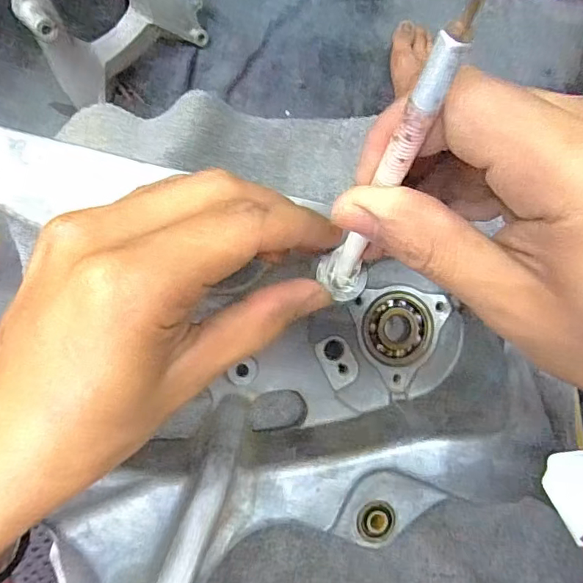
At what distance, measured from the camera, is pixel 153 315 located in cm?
13.9

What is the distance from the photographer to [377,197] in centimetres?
14.1

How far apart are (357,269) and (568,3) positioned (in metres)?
0.877

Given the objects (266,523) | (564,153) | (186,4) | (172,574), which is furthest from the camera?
(186,4)

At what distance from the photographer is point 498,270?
13.5 centimetres

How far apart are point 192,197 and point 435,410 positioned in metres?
0.203

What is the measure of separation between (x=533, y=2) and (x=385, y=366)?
0.768 metres

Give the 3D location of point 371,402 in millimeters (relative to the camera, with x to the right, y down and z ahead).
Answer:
(51, 70, 315)

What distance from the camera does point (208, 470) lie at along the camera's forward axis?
0.247m

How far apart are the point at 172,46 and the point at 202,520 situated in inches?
26.85

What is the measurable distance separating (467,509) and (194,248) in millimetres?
274

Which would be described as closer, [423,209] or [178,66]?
[423,209]

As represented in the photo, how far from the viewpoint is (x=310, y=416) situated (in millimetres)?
310

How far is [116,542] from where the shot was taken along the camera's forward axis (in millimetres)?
241

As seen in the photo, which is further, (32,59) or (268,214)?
(32,59)

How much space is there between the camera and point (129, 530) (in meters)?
0.243

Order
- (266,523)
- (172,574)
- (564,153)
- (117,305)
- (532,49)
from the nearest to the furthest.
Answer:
(564,153)
(117,305)
(172,574)
(266,523)
(532,49)

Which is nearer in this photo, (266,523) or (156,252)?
(156,252)

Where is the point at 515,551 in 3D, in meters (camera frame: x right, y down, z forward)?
(0.144, 0.166, 0.320)

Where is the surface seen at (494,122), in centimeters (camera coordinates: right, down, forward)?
(4.9, -4.0, 11.4)

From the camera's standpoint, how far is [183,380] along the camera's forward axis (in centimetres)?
16.4

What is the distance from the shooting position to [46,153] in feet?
0.820

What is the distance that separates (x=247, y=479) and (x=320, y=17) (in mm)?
700
